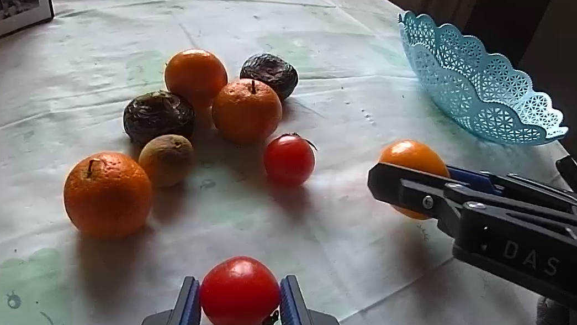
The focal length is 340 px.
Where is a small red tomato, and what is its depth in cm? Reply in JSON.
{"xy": [238, 292], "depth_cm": 11.1}
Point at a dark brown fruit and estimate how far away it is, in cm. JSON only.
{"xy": [153, 115], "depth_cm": 17.2}
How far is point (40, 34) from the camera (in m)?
0.262
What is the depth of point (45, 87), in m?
0.209
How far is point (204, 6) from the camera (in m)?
0.338
